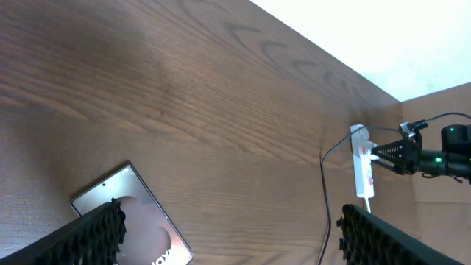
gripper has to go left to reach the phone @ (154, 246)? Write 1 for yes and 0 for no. 1
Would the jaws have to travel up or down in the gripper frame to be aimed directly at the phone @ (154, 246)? down
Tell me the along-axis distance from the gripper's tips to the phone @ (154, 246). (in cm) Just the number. 14.7
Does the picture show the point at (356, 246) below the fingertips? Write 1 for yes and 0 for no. 1
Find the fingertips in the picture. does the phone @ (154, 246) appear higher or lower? lower
